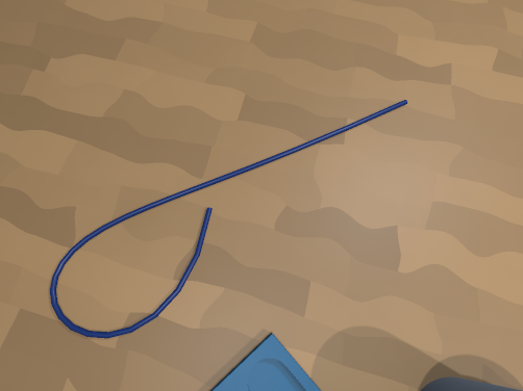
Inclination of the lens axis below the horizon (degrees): 70°
